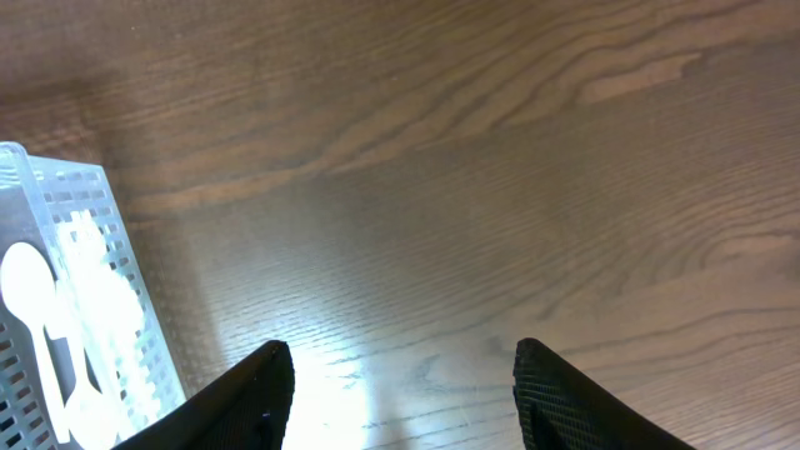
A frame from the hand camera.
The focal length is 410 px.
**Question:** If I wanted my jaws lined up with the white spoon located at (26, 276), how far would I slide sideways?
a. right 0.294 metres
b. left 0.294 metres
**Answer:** b.

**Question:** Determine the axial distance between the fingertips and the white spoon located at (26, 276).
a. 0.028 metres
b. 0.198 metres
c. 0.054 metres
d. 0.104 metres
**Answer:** b.

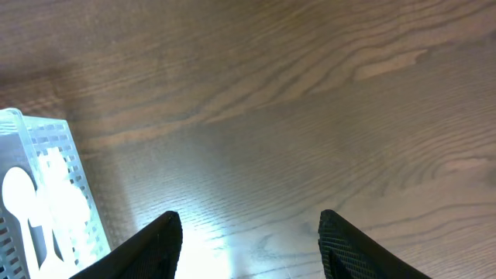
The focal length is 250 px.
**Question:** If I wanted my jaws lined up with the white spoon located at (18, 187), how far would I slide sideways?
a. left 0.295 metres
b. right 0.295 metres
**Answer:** a.

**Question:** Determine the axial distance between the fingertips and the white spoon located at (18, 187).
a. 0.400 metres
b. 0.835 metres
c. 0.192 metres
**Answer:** c.

